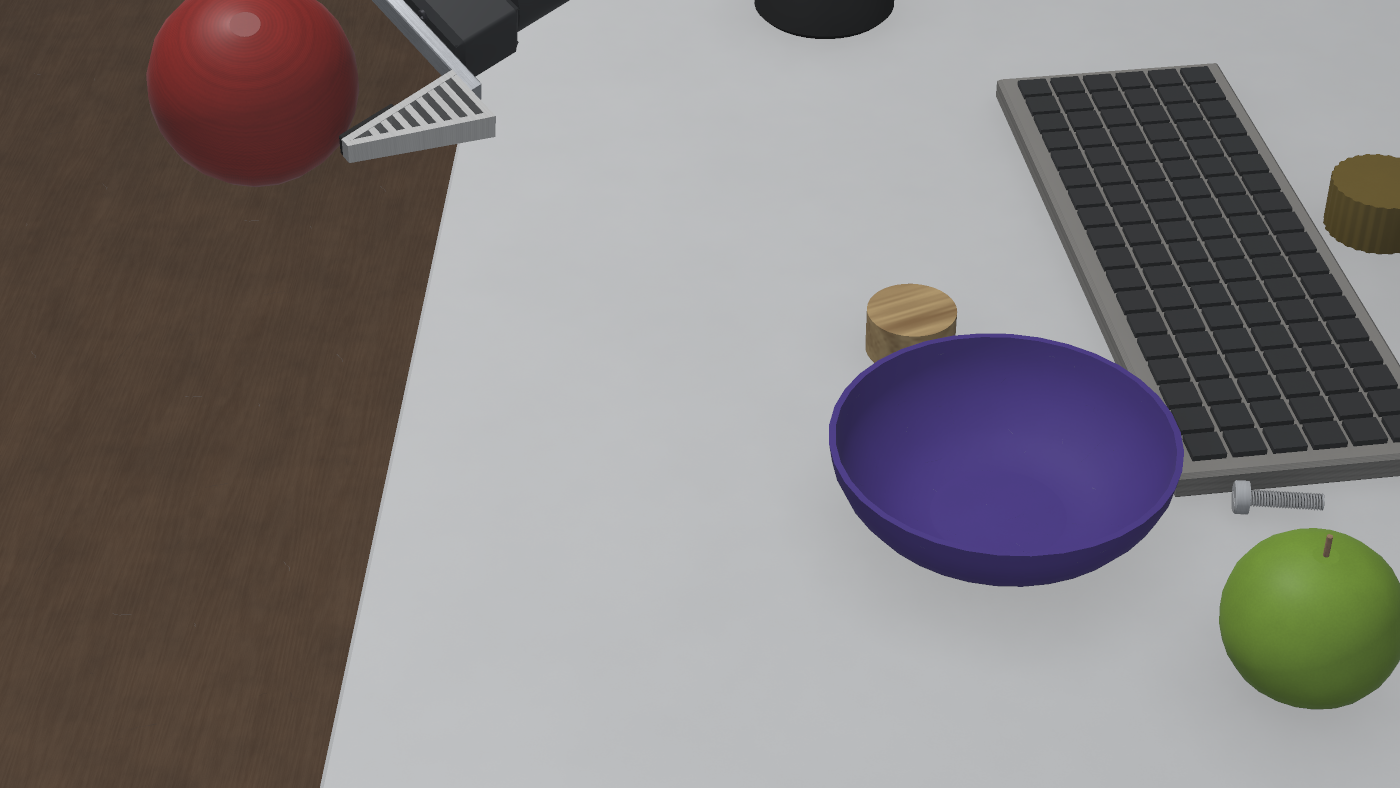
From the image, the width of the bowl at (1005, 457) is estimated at fifteen centimetres.
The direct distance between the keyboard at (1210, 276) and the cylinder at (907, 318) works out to sixteen centimetres.
